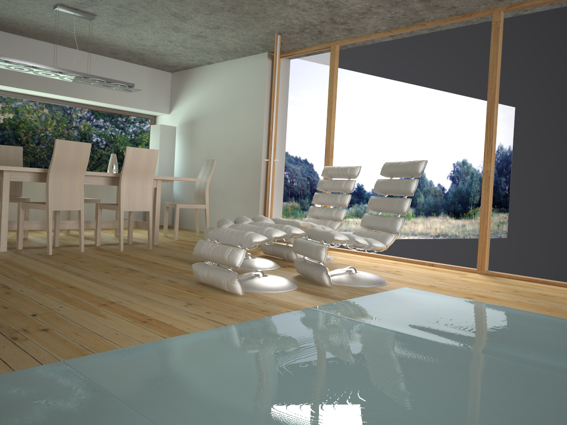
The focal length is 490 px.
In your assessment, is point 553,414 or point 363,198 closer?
point 553,414

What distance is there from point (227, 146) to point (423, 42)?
301 centimetres

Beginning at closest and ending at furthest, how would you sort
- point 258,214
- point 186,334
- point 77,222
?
point 186,334 < point 77,222 < point 258,214

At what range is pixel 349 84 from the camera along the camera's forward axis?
5638 mm

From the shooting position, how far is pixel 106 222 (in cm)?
546

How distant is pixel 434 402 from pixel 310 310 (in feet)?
4.02

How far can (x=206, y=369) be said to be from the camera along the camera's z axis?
1824mm

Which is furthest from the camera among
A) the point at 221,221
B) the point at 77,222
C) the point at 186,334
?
the point at 77,222

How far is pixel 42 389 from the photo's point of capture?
5.18 feet

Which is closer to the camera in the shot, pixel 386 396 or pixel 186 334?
pixel 386 396

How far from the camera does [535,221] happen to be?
13.9 feet

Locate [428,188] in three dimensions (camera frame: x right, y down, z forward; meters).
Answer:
(1.46, -0.09, 4.93)

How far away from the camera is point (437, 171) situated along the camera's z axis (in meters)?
4.87

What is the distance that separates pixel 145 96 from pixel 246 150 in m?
2.10

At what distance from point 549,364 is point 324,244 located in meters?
1.72

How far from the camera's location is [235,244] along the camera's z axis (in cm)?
324

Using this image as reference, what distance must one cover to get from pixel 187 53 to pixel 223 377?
5.63 meters

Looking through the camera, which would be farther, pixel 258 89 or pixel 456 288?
pixel 258 89

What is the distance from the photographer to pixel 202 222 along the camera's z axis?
23.6ft

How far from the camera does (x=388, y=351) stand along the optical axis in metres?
2.16

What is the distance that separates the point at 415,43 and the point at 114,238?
3980mm

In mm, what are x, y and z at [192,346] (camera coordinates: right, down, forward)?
(-383, 630, 2076)

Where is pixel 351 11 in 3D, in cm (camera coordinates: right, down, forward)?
(66, -181, 479)
